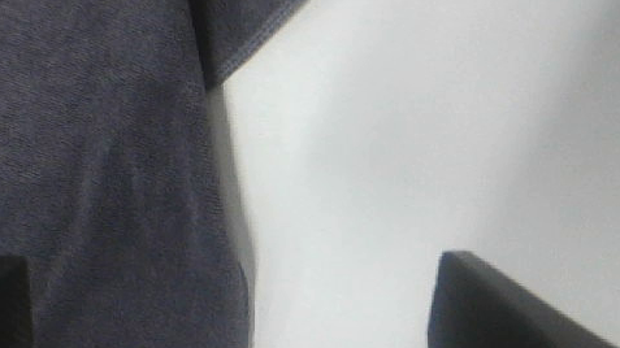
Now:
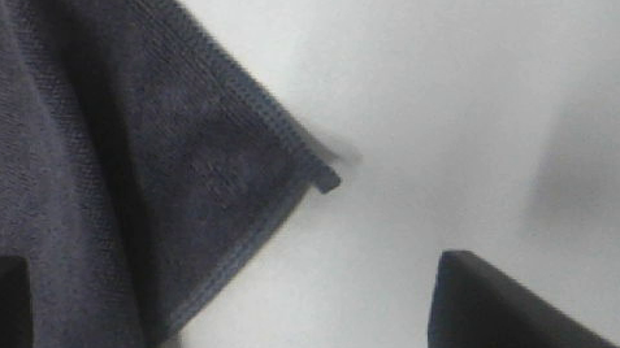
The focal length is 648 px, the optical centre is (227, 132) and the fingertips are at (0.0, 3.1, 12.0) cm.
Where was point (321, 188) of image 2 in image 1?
out of view
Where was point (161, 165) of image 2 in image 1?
out of view
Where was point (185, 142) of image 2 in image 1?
out of view
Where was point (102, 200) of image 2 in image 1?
out of view
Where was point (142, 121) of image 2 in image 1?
out of view
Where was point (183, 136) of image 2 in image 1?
out of view
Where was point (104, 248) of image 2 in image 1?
[175, 9]
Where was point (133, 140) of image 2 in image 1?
out of view
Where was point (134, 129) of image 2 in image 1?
out of view
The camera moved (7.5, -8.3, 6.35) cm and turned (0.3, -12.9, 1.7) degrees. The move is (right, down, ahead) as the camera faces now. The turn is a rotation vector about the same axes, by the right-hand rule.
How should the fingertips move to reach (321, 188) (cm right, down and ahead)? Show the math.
Match in image 1: out of view, so can't triangulate
Estimated depth ≈ 17.0 cm
Right of the camera = (x − centre x) × depth ÷ focal length = (321 − 227) × 17.0 ÷ 648 = 2.5 cm
Down from the camera = (y − centre y) × depth ÷ focal length = (188 − 132) × 17.0 ÷ 648 = 1.5 cm
From the fingertips = (right, down, depth) − fingertips = (2.5, 1.5, 17.0) − (0.0, 3.1, 12.0) = (2.5, -1.6, 5.0) cm
If I closed now, would that point be between the fingertips? no
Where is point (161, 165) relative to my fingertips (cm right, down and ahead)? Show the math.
Match in image 1: out of view, so can't triangulate
Estimated depth ≈ 19.4 cm
Right of the camera = (x − centre x) × depth ÷ focal length = (161 − 227) × 19.4 ÷ 648 = -2.0 cm
Down from the camera = (y − centre y) × depth ÷ focal length = (165 − 132) × 19.4 ÷ 648 = 1.0 cm
From the fingertips = (right, down, depth) − fingertips = (-2.0, 1.0, 19.4) − (0.0, 3.1, 12.0) = (-2.0, -2.1, 7.4) cm
If I closed now, would that point be between the fingertips? no
